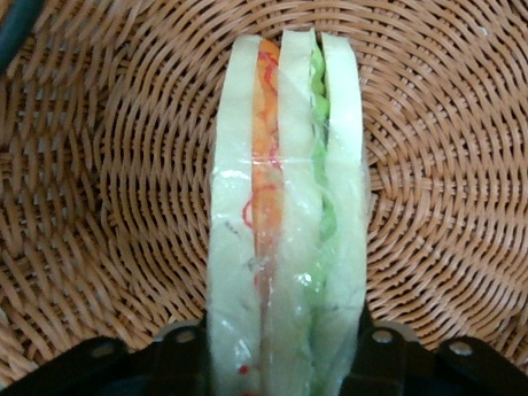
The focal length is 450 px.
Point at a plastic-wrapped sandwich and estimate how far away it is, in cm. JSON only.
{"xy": [287, 220], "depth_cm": 13.1}
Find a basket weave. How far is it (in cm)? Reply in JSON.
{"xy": [512, 10], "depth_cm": 19.1}
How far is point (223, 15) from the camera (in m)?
0.190
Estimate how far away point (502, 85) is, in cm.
19.2
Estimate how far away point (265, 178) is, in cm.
13.6
